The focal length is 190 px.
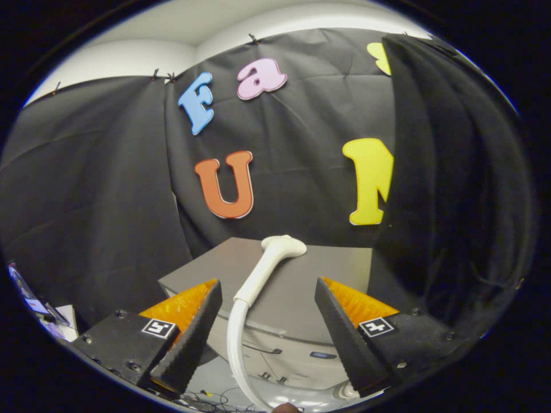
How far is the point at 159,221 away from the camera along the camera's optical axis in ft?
2.39

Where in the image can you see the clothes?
(449, 189)

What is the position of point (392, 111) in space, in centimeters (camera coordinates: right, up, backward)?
(37.6, 35.0, -42.2)

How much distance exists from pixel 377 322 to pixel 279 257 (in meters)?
0.27

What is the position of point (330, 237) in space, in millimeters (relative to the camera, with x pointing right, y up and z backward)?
(190, -120, -607)

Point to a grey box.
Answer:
(335, 269)

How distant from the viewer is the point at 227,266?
1.124 ft

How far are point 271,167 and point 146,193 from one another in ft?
1.87

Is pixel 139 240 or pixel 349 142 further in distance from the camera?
pixel 139 240

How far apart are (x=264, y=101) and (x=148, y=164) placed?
23.44 inches

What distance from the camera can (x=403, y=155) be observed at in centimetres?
17.9

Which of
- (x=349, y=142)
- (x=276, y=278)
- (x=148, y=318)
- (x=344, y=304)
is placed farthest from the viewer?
(x=349, y=142)

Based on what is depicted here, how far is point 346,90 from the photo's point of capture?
461mm

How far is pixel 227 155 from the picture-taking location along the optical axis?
0.69m

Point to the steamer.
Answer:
(272, 261)

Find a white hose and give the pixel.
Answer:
(237, 344)

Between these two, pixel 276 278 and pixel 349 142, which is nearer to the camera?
pixel 276 278

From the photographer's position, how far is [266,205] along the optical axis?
0.68 meters

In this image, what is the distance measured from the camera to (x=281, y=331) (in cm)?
17.9

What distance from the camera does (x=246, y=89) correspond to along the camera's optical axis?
22.64 inches

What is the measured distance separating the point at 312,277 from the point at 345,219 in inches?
13.49
